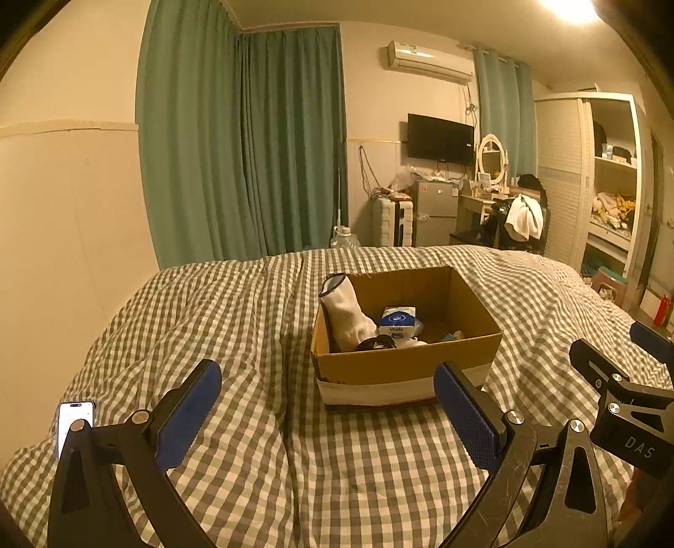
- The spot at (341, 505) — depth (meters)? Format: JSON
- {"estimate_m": 0.192}
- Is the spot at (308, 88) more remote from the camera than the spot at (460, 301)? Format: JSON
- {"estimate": true}
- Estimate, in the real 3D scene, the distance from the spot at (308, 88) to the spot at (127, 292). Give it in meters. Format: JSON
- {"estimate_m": 2.034}
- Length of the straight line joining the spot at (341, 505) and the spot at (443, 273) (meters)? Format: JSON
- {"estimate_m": 0.375}
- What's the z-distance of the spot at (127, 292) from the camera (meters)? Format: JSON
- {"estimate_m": 0.588}
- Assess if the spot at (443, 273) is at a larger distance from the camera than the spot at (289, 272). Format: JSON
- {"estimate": false}
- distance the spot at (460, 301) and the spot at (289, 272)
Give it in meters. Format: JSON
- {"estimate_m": 0.399}
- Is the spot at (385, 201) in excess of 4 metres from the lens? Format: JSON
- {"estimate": false}
